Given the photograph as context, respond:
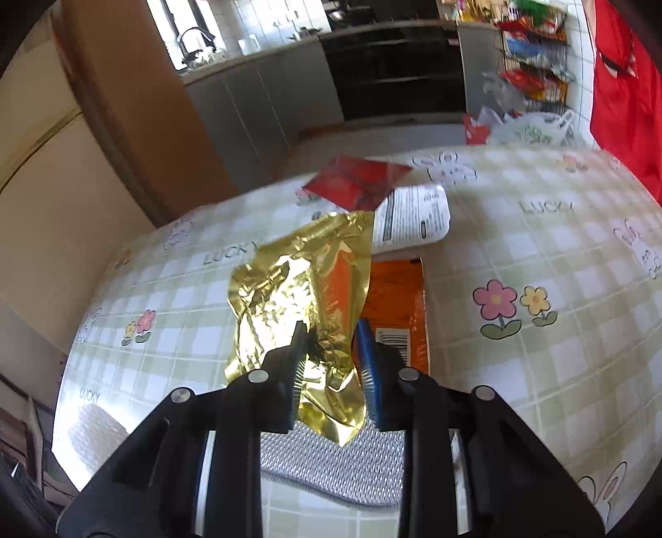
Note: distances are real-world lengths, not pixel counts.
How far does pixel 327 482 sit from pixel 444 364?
0.391 ft

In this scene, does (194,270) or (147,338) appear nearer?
(147,338)

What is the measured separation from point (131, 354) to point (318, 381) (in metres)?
0.302

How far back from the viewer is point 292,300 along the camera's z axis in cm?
13.5

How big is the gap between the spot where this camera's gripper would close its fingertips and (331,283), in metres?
0.027

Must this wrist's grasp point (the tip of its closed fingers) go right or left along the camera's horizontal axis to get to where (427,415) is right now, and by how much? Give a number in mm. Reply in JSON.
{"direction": "right", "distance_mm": 25}

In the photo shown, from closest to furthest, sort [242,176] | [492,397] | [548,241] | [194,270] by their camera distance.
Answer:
[492,397] < [548,241] < [194,270] < [242,176]

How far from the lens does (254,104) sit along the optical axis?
3.738 feet

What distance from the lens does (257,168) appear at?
123.1cm

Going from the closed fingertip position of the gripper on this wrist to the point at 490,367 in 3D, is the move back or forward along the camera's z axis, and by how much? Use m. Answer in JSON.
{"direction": "forward", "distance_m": 0.019}

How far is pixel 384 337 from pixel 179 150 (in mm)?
813

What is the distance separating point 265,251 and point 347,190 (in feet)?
0.534

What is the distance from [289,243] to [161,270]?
310 mm

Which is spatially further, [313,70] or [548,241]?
[313,70]

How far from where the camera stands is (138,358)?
0.239 m

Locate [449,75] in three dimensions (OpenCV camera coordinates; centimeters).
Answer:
(78.7, -127.1, 121.7)

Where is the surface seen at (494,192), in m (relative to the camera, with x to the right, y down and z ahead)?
(0.202, -0.090, 0.260)

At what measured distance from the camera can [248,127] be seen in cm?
111.6

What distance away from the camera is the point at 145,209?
1.947 feet

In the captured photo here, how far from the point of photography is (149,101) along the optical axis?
0.487m

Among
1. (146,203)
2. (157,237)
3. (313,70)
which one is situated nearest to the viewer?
(157,237)

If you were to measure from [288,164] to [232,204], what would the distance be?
1255 millimetres

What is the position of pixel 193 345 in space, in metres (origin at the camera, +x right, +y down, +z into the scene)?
(-0.147, 0.085, 0.233)

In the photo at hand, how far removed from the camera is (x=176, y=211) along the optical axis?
66.5 cm

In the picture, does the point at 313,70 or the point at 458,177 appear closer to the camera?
the point at 458,177

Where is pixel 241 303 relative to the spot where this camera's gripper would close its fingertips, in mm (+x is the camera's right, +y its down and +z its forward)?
(-59, -12, 26)

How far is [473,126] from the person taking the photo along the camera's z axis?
100.8 cm
